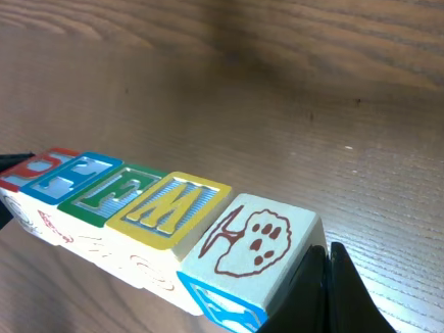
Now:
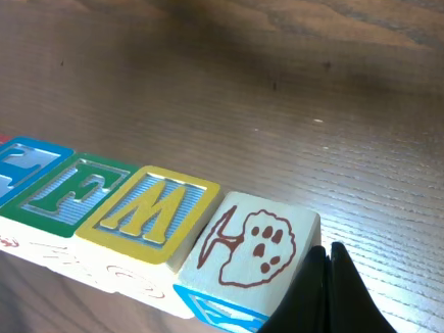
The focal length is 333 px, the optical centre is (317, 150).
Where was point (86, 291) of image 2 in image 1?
[129, 293]
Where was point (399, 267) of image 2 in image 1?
[417, 279]
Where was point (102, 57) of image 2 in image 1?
[161, 87]
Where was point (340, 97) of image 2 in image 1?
[368, 128]
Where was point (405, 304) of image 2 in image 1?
[422, 314]
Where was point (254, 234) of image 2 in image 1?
moved
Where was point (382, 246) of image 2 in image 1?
[402, 260]
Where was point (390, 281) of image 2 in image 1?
[409, 292]
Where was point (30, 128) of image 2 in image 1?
[92, 145]
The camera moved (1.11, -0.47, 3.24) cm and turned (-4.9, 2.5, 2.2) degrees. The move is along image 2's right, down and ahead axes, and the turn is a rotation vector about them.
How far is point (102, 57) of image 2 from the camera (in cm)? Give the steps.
Same point in image 1: (161, 87)
Lens distortion: small
Corrected for the turn = (161, 87) rotated by (4.9, -2.5, -2.2) degrees = (137, 62)
Parallax in x = 137 - 102 = 35 px
Pixels from centre = 137 - 317 = -180 px
Depth = (focal length * move right - pixels from centre * move ahead) / parallax = (333 * 1.11 - (-180) * 3.24) / 35 = (369.63 - (-583.2)) / 35 = 952.83 / 35 = 27.2 cm
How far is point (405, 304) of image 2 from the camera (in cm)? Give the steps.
Same point in image 1: (422, 314)
Lens distortion: small
Corrected for the turn = (422, 314) rotated by (4.9, -2.5, -2.2) degrees = (408, 275)
Parallax in y = 275 - 304 = -29 px
Pixels from centre = 275 - 150 = 125 px
Depth = (focal length * move down - pixels from centre * move ahead) / parallax = (333 * (-0.47) - 125 * 3.24) / (-29) = (-156.51 - 405) / (-29) = -561.51 / (-29) = 19.4 cm
